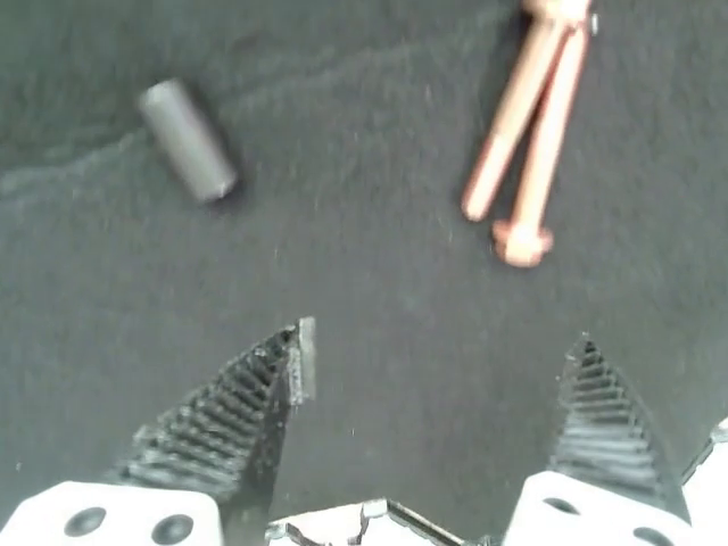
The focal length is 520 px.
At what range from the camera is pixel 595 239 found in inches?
7.06

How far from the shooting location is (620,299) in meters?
0.191

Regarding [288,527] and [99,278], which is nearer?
[99,278]

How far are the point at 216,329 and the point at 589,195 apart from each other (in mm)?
143

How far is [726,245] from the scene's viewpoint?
179 millimetres

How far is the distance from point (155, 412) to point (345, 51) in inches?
6.44

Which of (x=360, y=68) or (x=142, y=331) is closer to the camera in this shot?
(x=360, y=68)

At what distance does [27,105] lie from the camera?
0.163 metres

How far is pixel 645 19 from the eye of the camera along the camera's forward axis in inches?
5.81

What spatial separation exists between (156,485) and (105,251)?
0.412 feet

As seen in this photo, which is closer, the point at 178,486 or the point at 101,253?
the point at 178,486

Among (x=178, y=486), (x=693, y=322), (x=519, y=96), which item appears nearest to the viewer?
(x=178, y=486)

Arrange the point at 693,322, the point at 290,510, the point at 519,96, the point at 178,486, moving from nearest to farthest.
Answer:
1. the point at 178,486
2. the point at 519,96
3. the point at 693,322
4. the point at 290,510

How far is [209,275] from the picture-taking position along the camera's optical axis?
19.0cm

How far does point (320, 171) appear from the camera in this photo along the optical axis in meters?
0.171

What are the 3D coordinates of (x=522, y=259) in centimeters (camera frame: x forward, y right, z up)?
(17.8, 5.8, 0.3)

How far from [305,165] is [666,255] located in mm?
129

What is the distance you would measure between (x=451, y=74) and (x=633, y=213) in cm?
7.8

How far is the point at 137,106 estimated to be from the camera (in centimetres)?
16.3

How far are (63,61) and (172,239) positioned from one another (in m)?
0.063

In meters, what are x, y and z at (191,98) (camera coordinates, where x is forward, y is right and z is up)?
(0.161, -0.050, 0.052)

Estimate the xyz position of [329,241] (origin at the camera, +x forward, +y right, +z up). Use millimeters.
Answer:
(183, -8, 9)

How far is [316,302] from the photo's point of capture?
0.194 meters
